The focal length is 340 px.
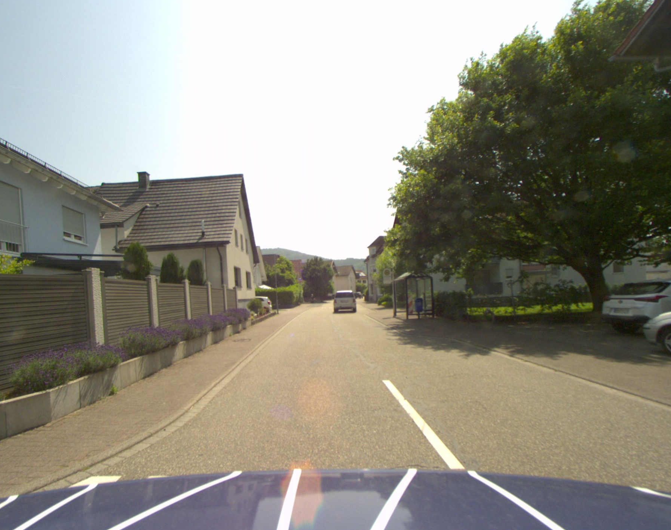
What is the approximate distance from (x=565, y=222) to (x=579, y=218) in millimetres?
897

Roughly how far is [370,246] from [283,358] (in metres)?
43.8

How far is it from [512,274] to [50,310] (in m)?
33.0

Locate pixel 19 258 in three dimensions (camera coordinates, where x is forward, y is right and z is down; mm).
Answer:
(9327, -9604, -214)

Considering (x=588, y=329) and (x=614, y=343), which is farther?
(x=588, y=329)

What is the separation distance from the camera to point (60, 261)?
11412mm

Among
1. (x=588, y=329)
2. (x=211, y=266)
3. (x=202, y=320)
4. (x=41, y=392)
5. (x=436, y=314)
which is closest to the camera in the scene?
(x=41, y=392)

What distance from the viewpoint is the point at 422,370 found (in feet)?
23.7

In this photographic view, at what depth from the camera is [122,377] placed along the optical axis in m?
5.35

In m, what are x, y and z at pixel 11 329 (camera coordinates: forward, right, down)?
(4.30, -4.66, 0.90)

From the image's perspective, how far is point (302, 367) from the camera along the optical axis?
305 inches

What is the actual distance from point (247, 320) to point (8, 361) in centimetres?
1129

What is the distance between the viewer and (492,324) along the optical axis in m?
14.5

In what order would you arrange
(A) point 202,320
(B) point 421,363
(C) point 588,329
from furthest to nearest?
1. (C) point 588,329
2. (A) point 202,320
3. (B) point 421,363

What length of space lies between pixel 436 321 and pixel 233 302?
10152 millimetres

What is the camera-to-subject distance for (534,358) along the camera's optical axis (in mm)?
8161

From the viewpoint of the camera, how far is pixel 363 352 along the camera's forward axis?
9528 millimetres

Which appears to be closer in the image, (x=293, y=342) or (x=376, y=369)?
(x=376, y=369)

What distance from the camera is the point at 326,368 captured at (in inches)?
298

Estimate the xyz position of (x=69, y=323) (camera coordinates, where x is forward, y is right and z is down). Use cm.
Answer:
(520, -451, 97)

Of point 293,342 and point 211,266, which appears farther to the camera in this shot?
point 211,266

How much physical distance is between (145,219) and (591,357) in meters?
21.0

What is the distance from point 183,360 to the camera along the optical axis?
314 inches
